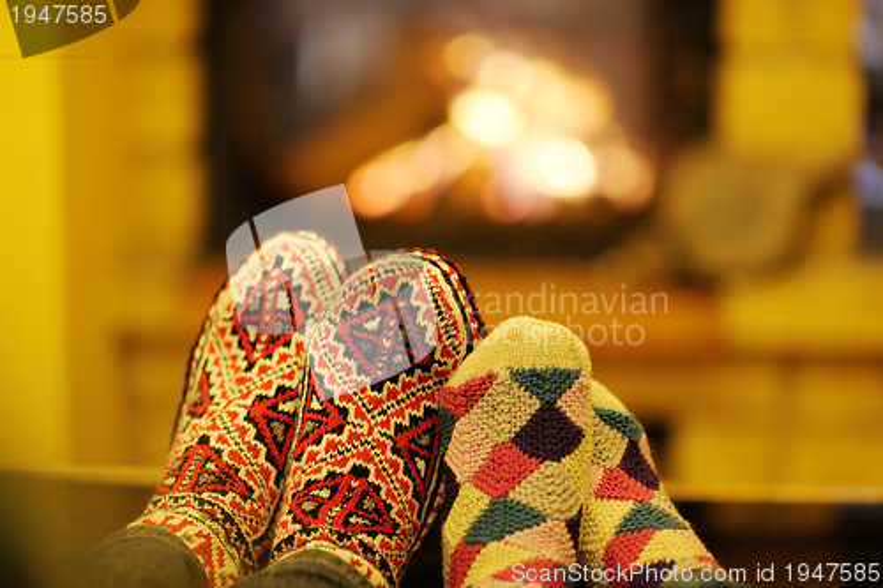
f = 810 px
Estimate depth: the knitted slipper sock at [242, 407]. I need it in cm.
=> The knitted slipper sock at [242, 407] is at a depth of 55.1 cm.
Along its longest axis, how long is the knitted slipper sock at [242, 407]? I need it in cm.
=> The real-world length of the knitted slipper sock at [242, 407] comes to approximately 25.0 cm.
